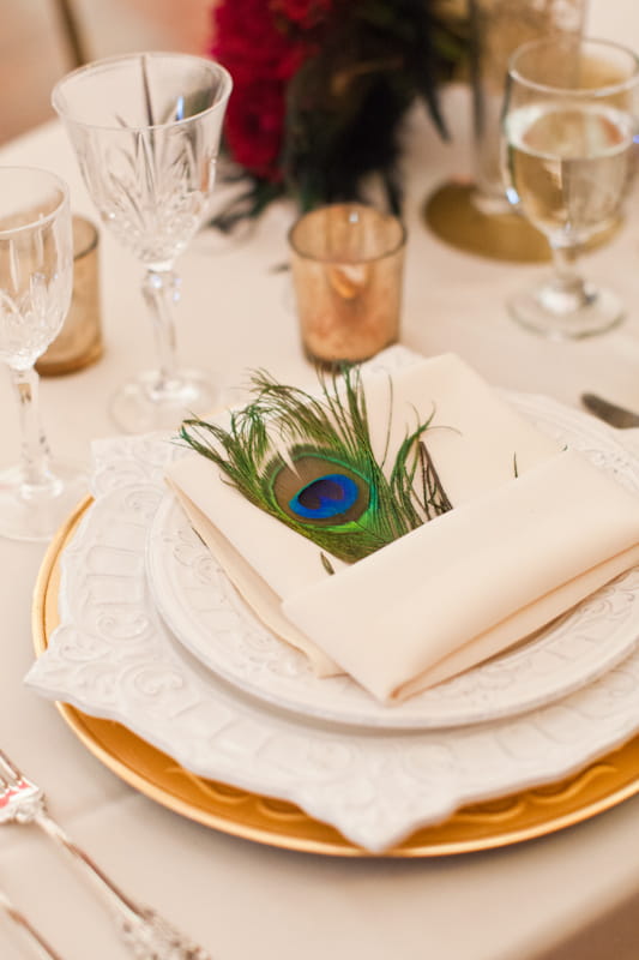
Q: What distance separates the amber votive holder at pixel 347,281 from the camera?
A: 858 millimetres
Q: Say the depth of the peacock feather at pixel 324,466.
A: 732 millimetres
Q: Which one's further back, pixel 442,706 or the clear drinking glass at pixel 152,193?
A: the clear drinking glass at pixel 152,193
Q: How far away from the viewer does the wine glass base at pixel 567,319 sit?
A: 930 millimetres
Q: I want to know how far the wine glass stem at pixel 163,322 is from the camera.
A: 865 millimetres
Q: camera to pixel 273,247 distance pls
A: 1011 millimetres
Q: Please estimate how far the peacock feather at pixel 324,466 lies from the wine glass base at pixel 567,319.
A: 258 millimetres
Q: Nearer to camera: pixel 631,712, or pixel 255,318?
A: pixel 631,712
